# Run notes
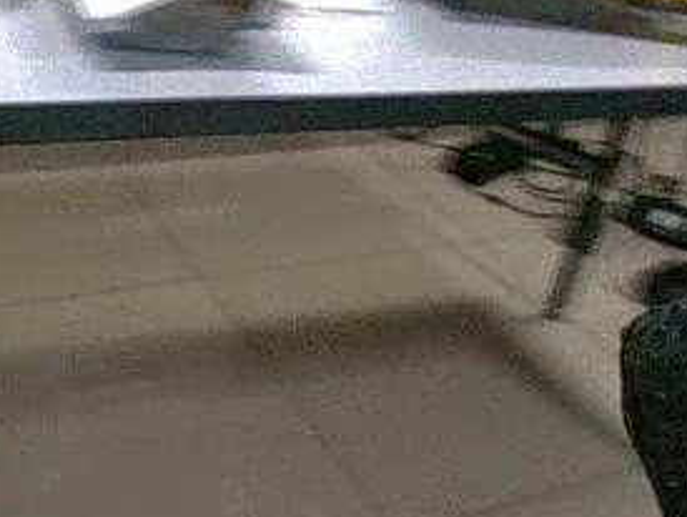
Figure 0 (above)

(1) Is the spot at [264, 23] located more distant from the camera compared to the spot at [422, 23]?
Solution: No
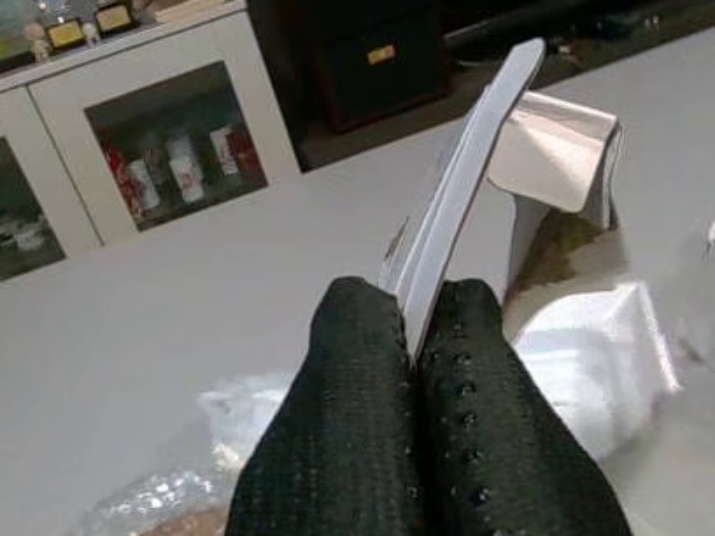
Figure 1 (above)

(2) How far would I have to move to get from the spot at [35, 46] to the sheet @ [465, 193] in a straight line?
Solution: The distance separating the spot at [35, 46] and the sheet @ [465, 193] is roughly 136.7 cm.
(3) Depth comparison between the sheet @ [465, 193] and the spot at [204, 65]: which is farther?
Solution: Of the sheet @ [465, 193] and the spot at [204, 65], the more distant from the viewpoint is the spot at [204, 65].
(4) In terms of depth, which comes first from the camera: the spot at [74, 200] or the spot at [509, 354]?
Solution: The spot at [74, 200] and the spot at [509, 354] differ in depth, and the closer of them is the spot at [509, 354].
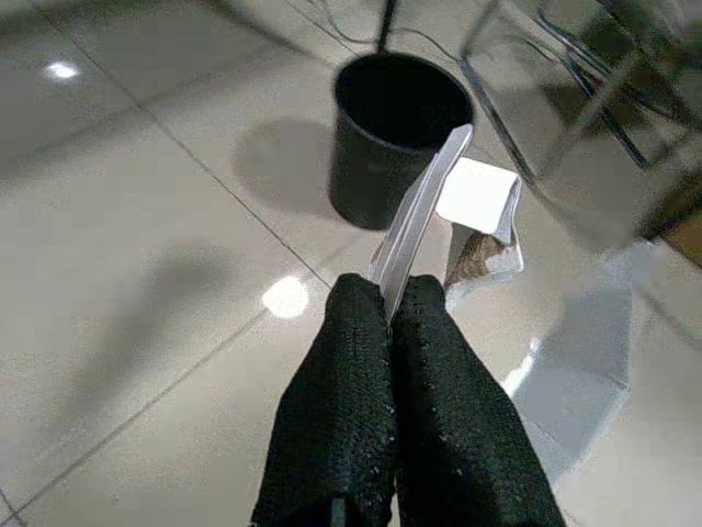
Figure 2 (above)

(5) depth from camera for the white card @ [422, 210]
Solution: The distance between the camera and the white card @ [422, 210] comes out to 9.5 cm.
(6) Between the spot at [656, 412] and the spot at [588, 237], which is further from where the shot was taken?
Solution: Comparing how far the spot at [588, 237] and the spot at [656, 412] are from the camera, the farther is the spot at [588, 237].
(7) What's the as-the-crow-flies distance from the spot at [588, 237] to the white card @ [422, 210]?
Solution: The spot at [588, 237] and the white card @ [422, 210] are 101.4 cm apart.
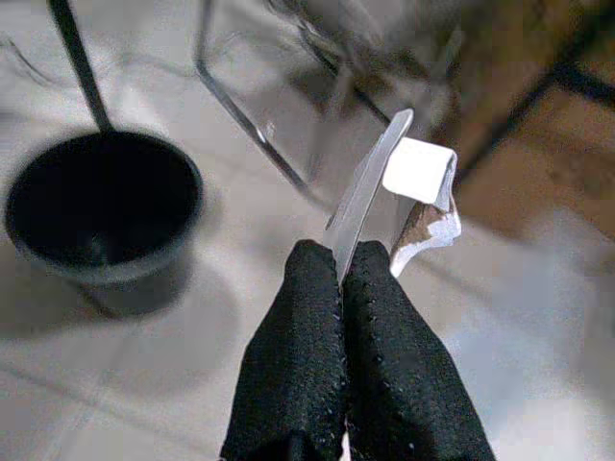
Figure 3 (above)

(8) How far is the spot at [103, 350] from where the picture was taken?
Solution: The estimated depth of the spot at [103, 350] from the camera is 64.9 cm.
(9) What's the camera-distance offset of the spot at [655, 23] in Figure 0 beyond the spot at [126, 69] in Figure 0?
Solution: Compared with the spot at [126, 69] in Figure 0, the spot at [655, 23] in Figure 0 is farther from the lens by 18.9 cm.
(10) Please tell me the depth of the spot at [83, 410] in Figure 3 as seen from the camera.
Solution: From the lens, the spot at [83, 410] in Figure 3 is about 60.2 cm away.
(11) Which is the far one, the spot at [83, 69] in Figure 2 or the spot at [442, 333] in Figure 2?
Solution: Of the pair the spot at [83, 69] in Figure 2 and the spot at [442, 333] in Figure 2, the one farther out is the spot at [83, 69] in Figure 2.
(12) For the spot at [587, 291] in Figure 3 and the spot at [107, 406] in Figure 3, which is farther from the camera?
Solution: Comparing the spot at [107, 406] in Figure 3 and the spot at [587, 291] in Figure 3, the more distant object is the spot at [587, 291] in Figure 3.
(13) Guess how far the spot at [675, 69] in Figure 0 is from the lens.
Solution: The picture puts the spot at [675, 69] in Figure 0 at a depth of 54.9 cm.
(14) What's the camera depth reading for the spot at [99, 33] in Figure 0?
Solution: Looking through the camera, the spot at [99, 33] in Figure 0 is about 43.6 cm away.
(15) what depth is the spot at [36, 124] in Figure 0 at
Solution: Relative to the camera, the spot at [36, 124] in Figure 0 sits at a depth of 37.6 cm.
